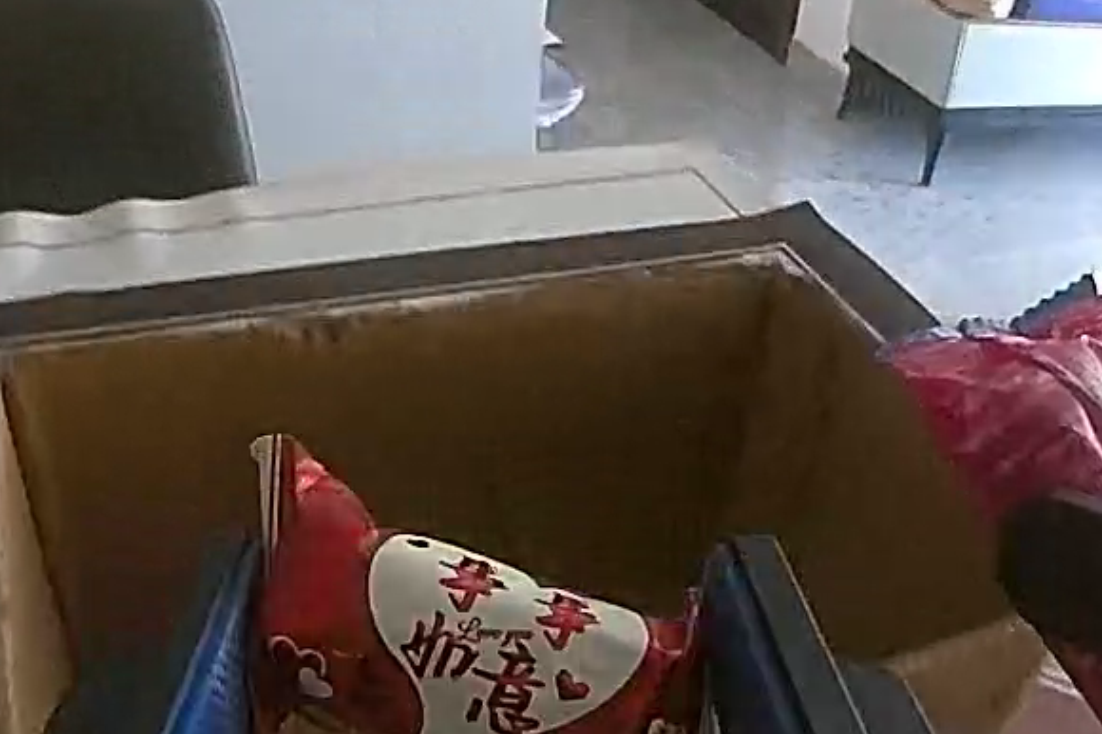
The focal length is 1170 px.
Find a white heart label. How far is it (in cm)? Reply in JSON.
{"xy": [483, 677], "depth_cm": 10.8}
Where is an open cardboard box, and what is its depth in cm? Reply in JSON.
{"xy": [502, 383], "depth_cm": 32.9}
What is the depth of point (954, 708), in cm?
23.1
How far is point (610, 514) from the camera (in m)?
0.373
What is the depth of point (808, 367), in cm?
34.1
